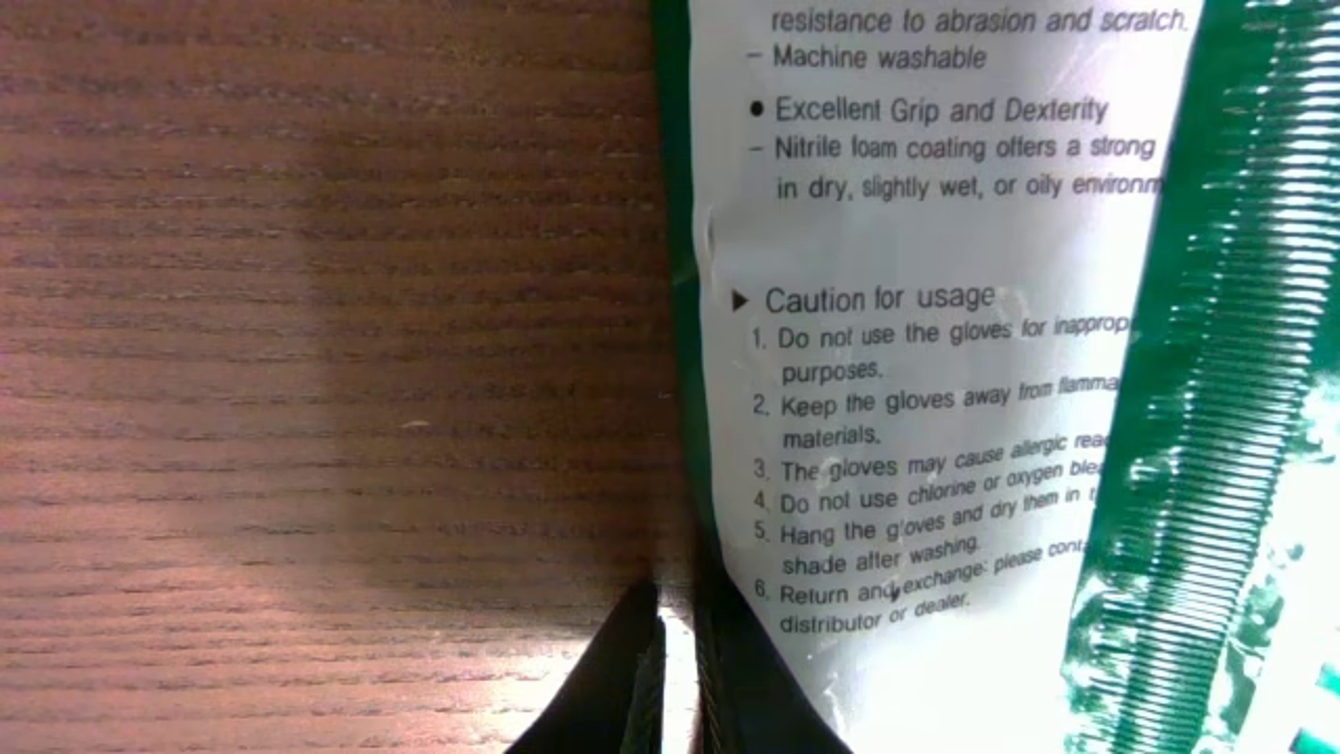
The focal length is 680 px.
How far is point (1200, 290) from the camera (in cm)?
8.4
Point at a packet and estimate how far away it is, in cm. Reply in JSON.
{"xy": [918, 143], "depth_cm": 7.5}
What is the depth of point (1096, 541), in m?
0.096
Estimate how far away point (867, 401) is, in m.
0.082
